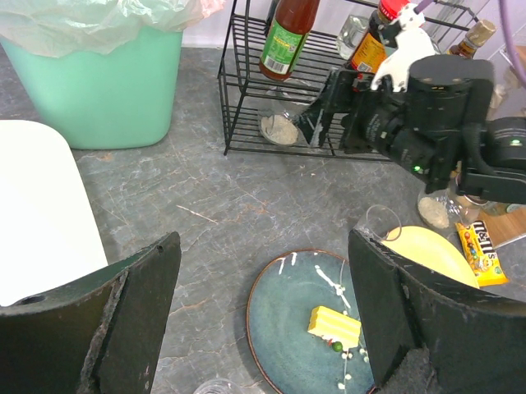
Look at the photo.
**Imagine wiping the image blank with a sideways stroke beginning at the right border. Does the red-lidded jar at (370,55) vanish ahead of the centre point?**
yes

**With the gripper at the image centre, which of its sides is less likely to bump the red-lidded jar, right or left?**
left

